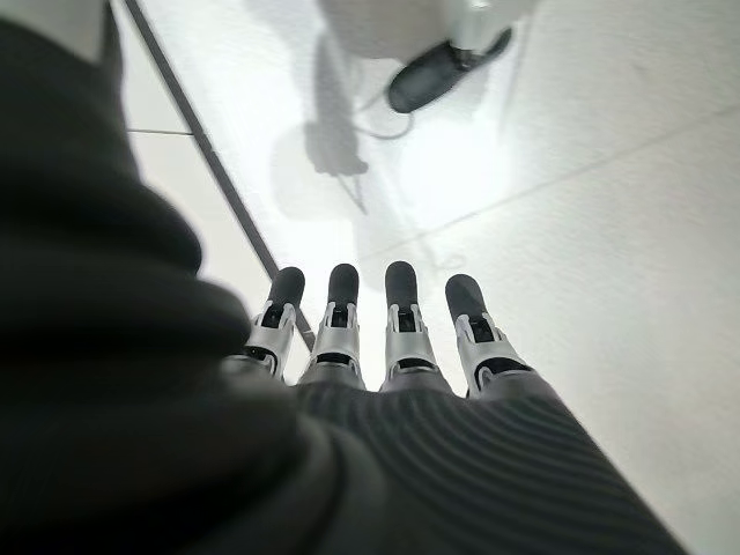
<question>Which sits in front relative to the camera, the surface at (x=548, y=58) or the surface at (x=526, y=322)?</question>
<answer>the surface at (x=548, y=58)</answer>
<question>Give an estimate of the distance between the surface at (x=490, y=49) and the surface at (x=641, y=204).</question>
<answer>~292 millimetres</answer>
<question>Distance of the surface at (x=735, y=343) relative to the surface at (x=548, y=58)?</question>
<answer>~510 millimetres</answer>
